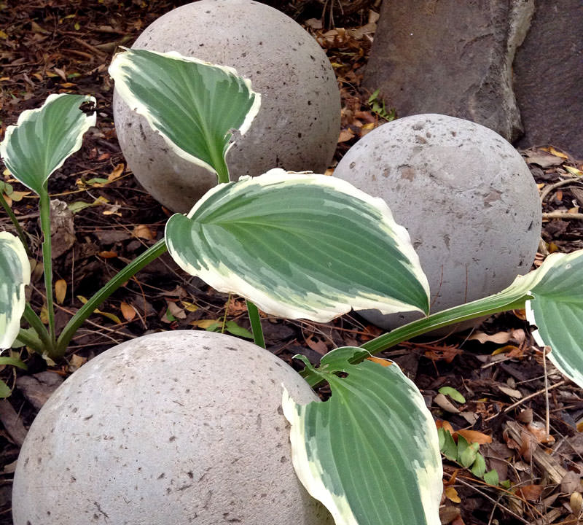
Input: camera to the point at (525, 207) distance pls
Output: ~100.8 cm
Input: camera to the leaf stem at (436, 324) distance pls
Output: ~85.6 cm
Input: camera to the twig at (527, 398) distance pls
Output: ~103.9 cm
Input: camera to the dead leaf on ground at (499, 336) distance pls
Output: ~110.5 cm
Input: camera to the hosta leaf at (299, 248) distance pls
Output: ~77.8 cm
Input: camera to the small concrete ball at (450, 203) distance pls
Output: ~97.8 cm
